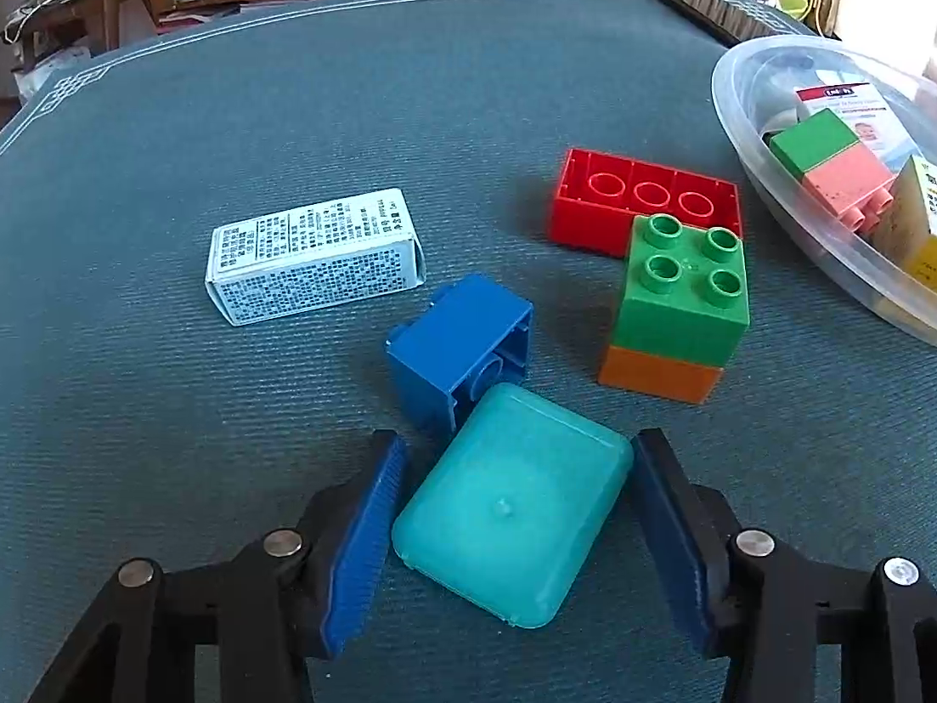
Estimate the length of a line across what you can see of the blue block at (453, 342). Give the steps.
Real size ≈ 2.3 cm
Edge pixels: (427, 310), (490, 387)
Size in pixels = √((490 - 427)² + (387 - 310)²) = 99 px
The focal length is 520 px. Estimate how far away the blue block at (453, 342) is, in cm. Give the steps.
Depth = focal length × real size / size in pixels = 520 × 2.3 / 99 = 12.1 cm
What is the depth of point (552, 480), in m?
0.11
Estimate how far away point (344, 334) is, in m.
0.15
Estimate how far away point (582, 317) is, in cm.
16.0
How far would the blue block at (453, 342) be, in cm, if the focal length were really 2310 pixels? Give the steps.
Depth = focal length × real size / size in pixels = 2310 × 2.3 / 99 = 53.7 cm
